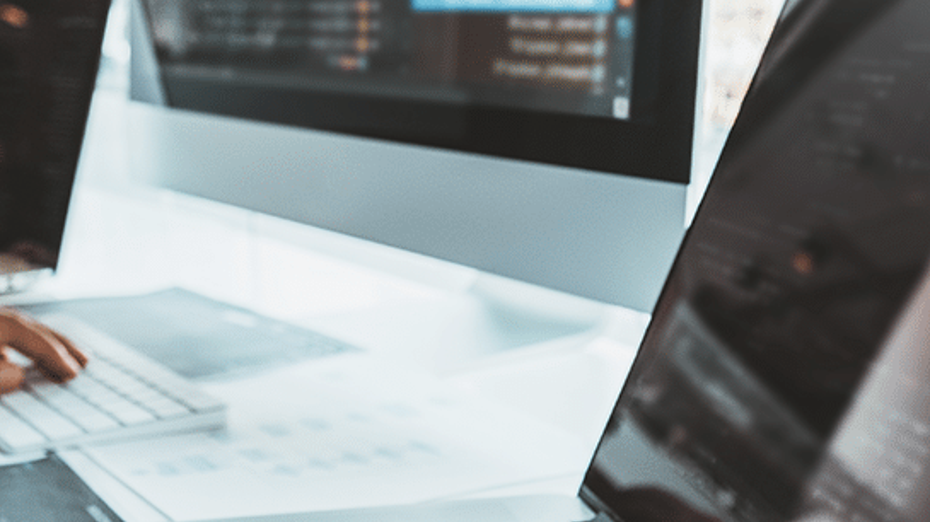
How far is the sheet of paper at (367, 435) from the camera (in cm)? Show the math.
Opposite edges: (89, 454), (552, 419)
Real size ~ 25.6 cm
Size in the image = sqrt((552 - 89)**2 + (454 - 419)**2) = 464 px
Focal length ~ 1170 px
Distance from the camera = focal length * real size / size in the image = 1170 * 25.6 / 464 = 64.6 cm
